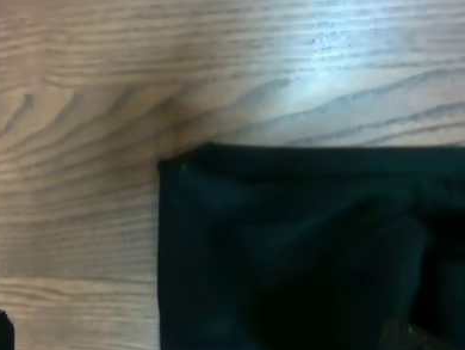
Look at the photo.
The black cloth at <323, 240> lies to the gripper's right.
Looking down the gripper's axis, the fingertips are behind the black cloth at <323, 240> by 5.0 inches.
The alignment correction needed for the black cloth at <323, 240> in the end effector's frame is 3.0 inches right and 2.2 inches down.
